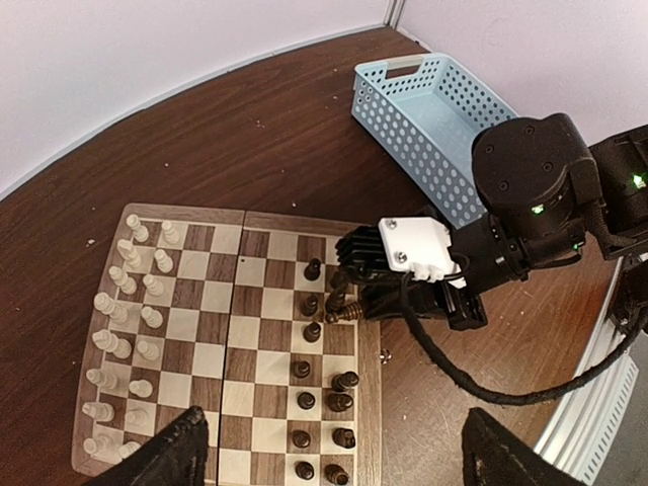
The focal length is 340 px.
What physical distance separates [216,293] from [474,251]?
232mm

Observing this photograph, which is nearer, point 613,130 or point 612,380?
point 612,380

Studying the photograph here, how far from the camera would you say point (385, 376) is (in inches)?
12.87

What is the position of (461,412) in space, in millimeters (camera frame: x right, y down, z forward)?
(137, 170, 320)

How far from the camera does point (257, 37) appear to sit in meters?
0.527

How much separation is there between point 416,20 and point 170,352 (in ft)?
2.801

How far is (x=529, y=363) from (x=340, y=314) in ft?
0.817

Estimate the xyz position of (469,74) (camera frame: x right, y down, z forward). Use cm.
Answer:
(22.6, -29.7, 48.4)

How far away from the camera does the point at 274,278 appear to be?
1.078 feet

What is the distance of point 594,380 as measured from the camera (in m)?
0.359

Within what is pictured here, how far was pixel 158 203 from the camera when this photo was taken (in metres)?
0.371

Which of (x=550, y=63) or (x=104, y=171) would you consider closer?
(x=104, y=171)

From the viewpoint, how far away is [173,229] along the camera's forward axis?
319 mm

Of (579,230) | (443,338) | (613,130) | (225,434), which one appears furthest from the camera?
(613,130)

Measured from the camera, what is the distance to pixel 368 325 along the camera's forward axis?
0.324m

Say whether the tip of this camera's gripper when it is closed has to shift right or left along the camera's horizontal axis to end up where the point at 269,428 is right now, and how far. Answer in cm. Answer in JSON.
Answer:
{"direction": "left", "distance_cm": 5.6}

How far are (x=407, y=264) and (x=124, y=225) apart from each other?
0.301m

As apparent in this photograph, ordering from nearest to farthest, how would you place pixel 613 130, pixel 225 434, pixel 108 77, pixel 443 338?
pixel 225 434 → pixel 443 338 → pixel 108 77 → pixel 613 130

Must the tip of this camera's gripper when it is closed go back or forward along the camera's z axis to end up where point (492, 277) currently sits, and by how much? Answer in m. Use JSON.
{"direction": "forward", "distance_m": 0.147}

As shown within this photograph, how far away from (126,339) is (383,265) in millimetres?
245

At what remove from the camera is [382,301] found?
0.298m

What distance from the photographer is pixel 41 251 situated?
1.026ft

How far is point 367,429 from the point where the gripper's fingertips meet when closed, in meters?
0.214

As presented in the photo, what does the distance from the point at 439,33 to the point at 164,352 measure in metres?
0.832

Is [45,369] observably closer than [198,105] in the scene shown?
Yes

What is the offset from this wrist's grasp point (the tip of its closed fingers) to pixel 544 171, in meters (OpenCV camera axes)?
(0.111, -0.096, 0.061)

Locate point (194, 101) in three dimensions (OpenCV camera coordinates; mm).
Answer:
(-212, -232, 460)
